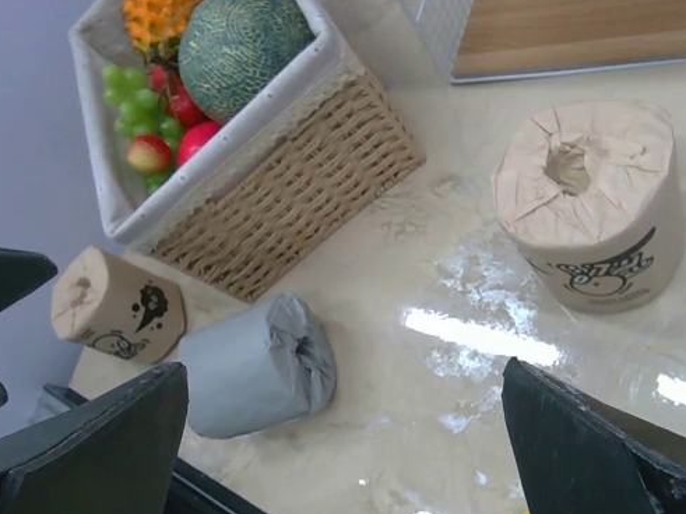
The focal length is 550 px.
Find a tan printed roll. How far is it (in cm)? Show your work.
Pixel: (118, 309)
Edge pixels: (56, 286), (185, 328)
Size in the image = √((185 − 56)² + (328 − 286)²) = 136 px
Real size ≈ 14.8 cm
Depth = focal length × real size / size in the image = 550 × 14.8 / 136 = 59.9 cm
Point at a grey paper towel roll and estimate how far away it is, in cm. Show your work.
Pixel: (260, 365)
Edge pixels: (237, 316), (272, 425)
Size in the image = √((272 − 237)² + (425 − 316)²) = 114 px
Real size ≈ 9.7 cm
Depth = focal length × real size / size in the image = 550 × 9.7 / 114 = 46.8 cm
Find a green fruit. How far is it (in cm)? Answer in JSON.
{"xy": [247, 30], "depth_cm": 41.5}
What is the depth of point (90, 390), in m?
0.718
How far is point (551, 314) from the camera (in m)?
0.424
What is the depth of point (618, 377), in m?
0.386
